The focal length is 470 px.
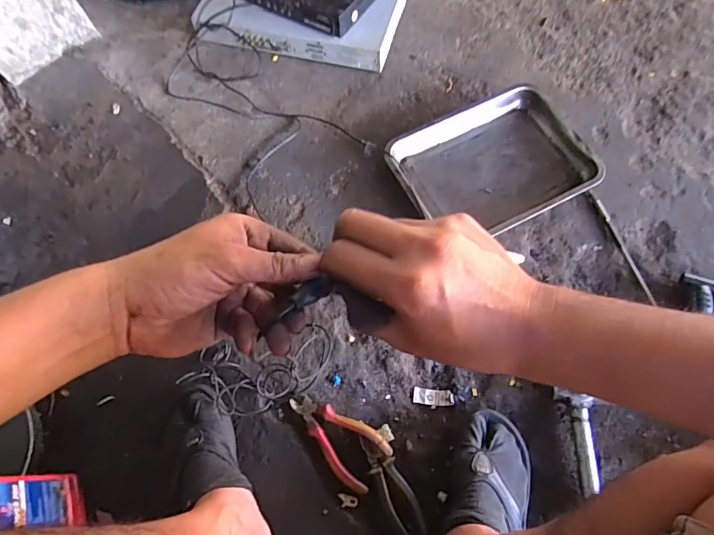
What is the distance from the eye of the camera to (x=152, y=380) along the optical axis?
0.77 m

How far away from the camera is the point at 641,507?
0.33 metres

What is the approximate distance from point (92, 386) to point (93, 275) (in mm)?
601

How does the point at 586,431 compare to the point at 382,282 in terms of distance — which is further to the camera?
the point at 586,431

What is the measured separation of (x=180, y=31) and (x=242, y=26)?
0.18 m

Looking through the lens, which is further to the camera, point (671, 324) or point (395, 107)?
point (395, 107)

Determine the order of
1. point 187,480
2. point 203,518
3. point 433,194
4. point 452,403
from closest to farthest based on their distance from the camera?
1. point 203,518
2. point 187,480
3. point 452,403
4. point 433,194

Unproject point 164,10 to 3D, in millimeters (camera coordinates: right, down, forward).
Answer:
(-447, -606, 1128)

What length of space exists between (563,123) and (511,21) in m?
0.34

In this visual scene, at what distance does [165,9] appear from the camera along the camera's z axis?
1129 millimetres

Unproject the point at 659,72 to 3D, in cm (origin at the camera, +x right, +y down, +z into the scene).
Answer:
(64.1, -41.2, 95.5)

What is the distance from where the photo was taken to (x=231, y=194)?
894mm

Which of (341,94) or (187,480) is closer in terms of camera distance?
(187,480)

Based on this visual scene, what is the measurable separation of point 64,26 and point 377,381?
0.99 metres

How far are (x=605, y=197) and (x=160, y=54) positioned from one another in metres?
0.98

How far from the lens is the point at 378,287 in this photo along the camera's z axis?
253 millimetres

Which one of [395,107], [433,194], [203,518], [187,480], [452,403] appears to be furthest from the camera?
[395,107]

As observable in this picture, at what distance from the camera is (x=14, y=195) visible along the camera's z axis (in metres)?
0.96

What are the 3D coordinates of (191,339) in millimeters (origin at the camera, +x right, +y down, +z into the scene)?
(-110, 49, 324)

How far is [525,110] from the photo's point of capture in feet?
3.03

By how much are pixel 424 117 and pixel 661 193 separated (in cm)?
47.5

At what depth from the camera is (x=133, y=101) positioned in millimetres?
992

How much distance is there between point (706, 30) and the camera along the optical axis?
38.70 inches
